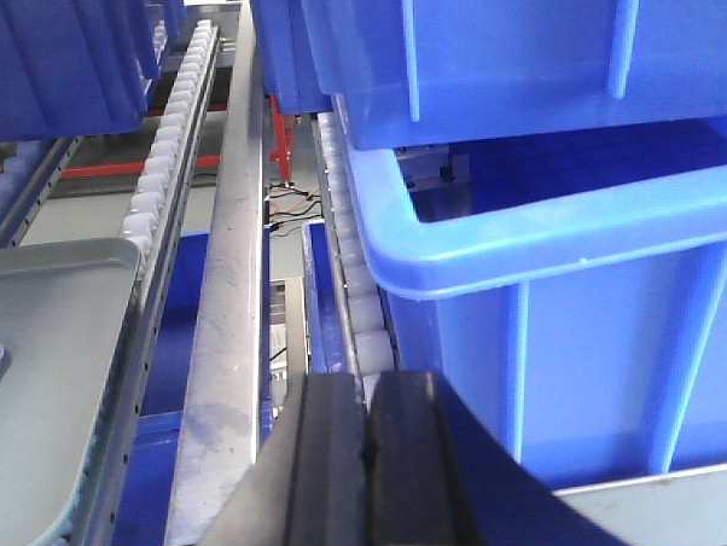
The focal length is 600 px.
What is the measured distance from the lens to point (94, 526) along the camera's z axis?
308 mm

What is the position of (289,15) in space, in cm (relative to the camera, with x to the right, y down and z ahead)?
(-8.7, -30.4, 69.8)

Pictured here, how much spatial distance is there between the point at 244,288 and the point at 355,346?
0.272 ft

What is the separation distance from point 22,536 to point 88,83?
1.657ft

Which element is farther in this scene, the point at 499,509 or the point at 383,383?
the point at 383,383

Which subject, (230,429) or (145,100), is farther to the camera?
(145,100)

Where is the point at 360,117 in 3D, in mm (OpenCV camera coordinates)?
(-1, -60, 231)

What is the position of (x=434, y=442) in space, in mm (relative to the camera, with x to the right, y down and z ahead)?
(11, 25, 91)

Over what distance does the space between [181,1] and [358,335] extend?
2.487 feet

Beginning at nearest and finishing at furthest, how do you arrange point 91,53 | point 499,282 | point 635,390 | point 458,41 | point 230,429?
point 499,282 → point 458,41 → point 635,390 → point 230,429 → point 91,53

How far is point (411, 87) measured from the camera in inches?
8.68

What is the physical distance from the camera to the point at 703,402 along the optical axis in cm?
25.1

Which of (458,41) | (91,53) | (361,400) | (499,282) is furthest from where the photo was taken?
(91,53)

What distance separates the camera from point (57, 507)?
289 mm

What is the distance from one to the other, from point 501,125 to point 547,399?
0.11m

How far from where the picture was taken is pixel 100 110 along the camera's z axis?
25.94 inches

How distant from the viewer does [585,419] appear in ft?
0.82

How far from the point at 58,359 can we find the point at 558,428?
0.29 m

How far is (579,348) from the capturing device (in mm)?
225

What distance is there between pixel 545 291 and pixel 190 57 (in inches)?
33.16

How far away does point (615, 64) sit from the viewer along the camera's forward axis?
22.1 cm

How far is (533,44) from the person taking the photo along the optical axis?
217 mm

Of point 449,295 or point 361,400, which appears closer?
point 361,400
